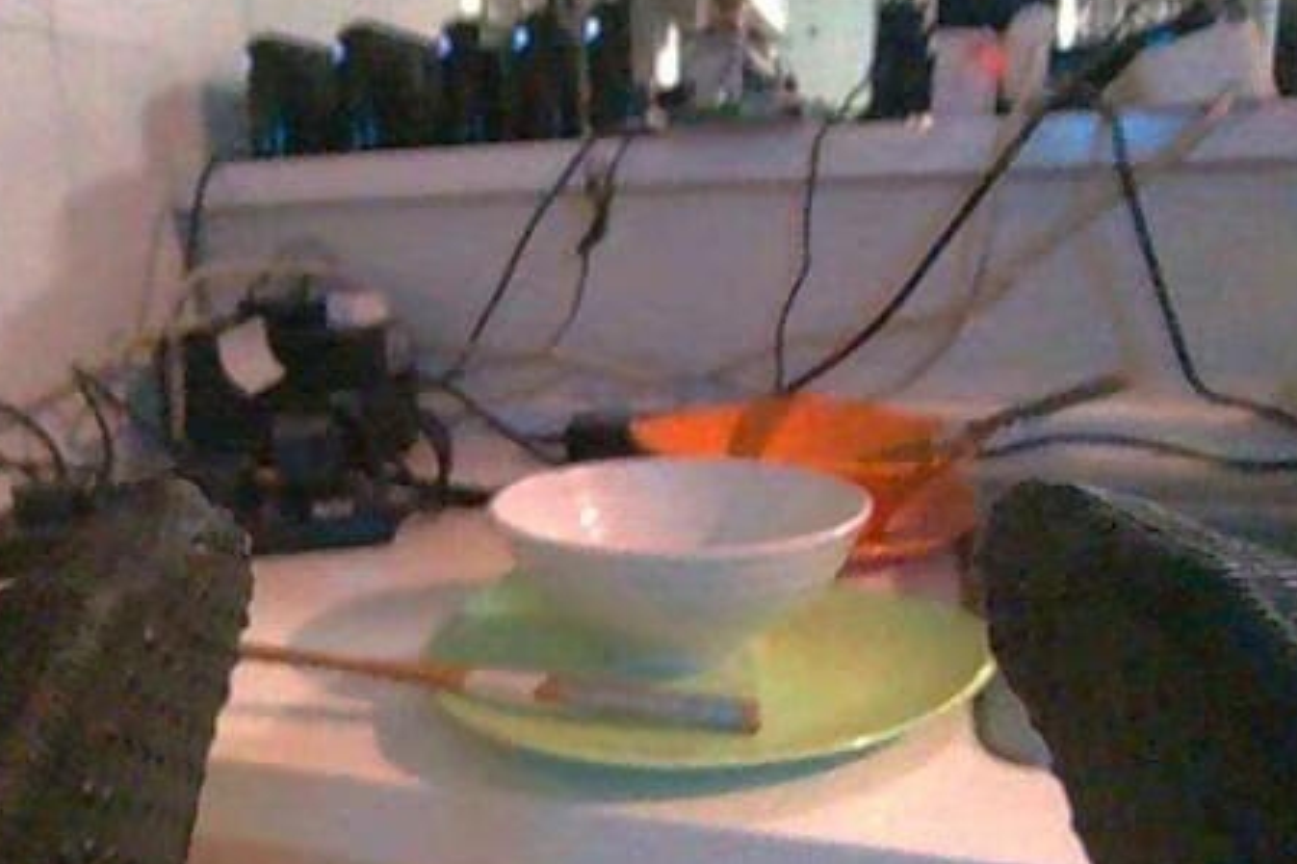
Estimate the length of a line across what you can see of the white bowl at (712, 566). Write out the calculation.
Real size ~ 12.5 cm
Endpoints: (521, 566), (839, 566)
Size in the image = 839 - 521 = 318 px
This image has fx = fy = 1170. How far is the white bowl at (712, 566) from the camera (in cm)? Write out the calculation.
Depth = focal length * real size / size in the image = 1170 * 12.5 / 318 = 46.0 cm
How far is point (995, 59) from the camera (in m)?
0.81
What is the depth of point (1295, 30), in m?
0.84
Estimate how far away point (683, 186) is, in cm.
85.6
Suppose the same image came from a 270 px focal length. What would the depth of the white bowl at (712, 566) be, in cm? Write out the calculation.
Depth = focal length * real size / size in the image = 270 * 12.5 / 318 = 10.6 cm
